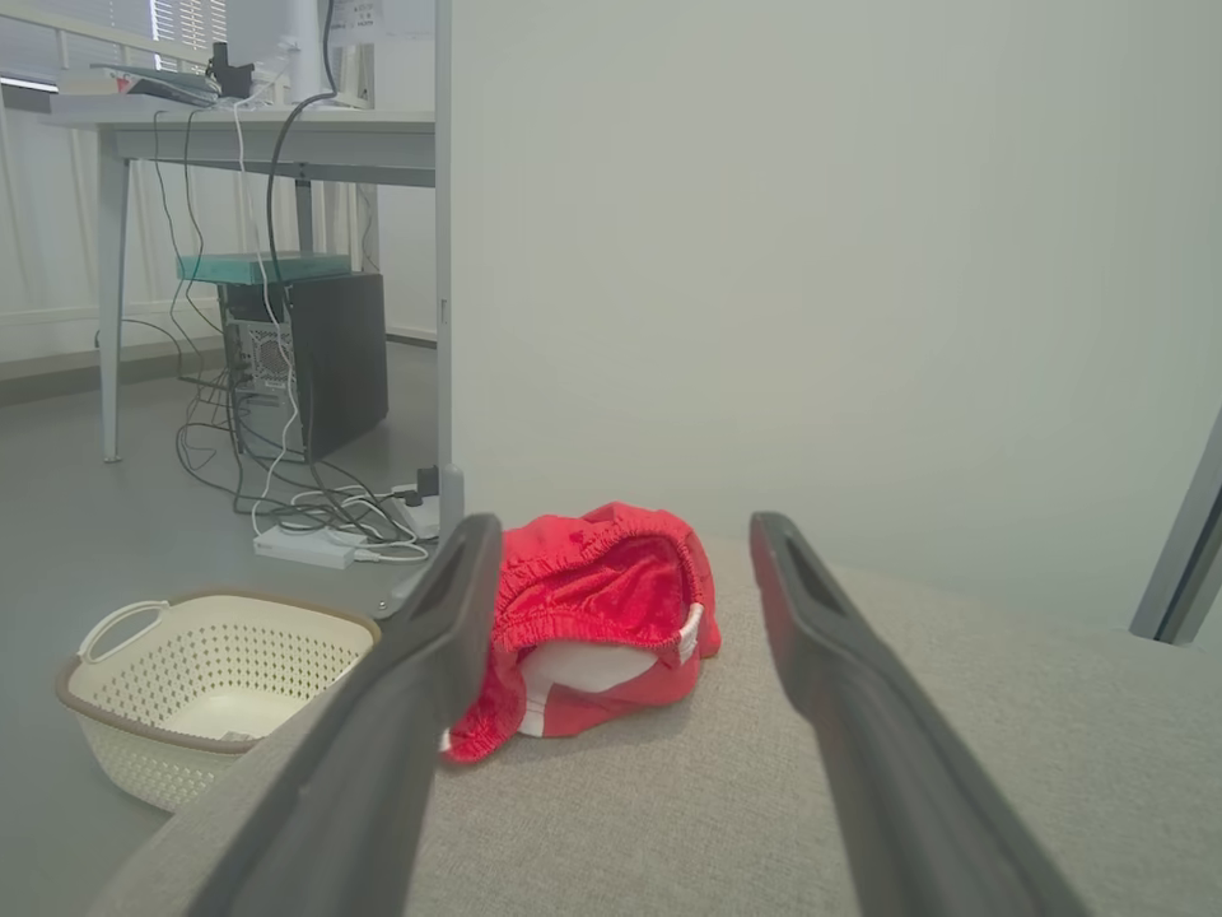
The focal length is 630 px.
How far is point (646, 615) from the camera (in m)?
0.310
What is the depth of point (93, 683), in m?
0.667
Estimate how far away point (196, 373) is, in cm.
215.2
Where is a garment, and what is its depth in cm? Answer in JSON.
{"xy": [598, 599], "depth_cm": 30.2}
